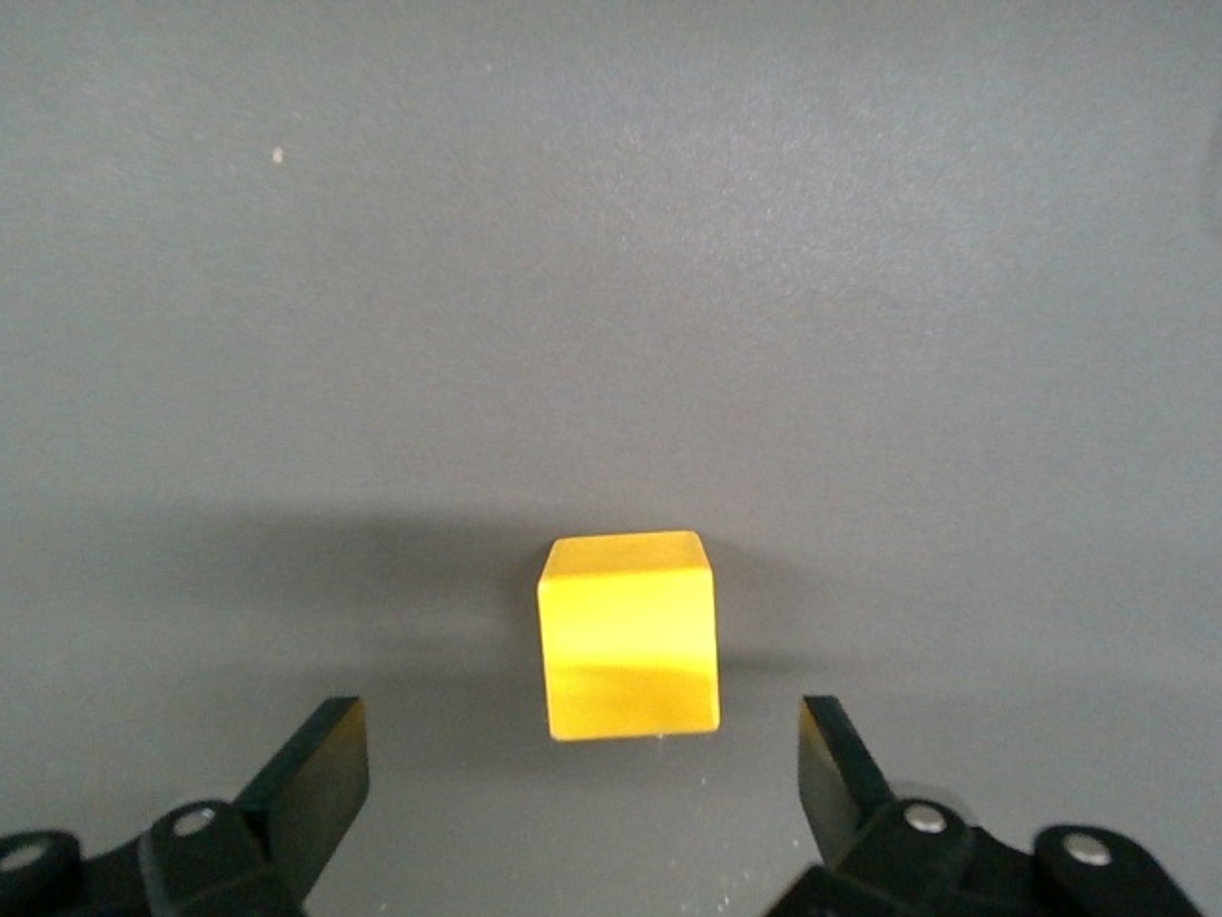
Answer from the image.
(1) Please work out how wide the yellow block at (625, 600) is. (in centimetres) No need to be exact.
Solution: 5 centimetres
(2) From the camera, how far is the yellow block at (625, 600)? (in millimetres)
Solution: 203 millimetres
